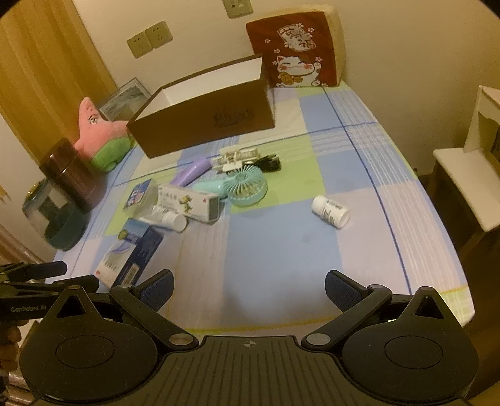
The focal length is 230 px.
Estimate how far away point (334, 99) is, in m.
0.50
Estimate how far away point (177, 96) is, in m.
0.66
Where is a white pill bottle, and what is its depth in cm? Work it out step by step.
Location: (330, 211)
Endpoints: (312, 200), (347, 222)
Apparent span = √((347 - 312)² + (222 - 200)²) = 41 px
Actual span ≈ 5.4 cm
Depth = focal length · actual span / apparent span = 230 · 5.4 / 41 = 30.3 cm
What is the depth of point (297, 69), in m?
0.54
